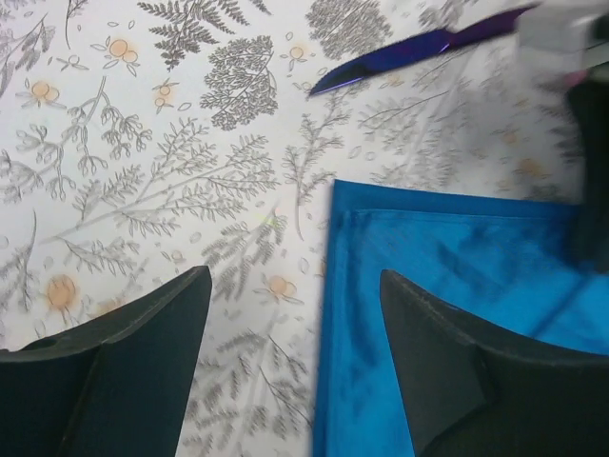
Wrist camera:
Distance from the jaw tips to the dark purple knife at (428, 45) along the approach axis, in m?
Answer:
0.199 m
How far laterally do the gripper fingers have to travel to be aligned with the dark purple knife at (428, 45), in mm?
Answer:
Right by 97 mm
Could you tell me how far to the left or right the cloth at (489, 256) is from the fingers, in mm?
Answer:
Right by 135 mm
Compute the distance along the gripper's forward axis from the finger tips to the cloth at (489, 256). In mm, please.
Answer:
72 mm
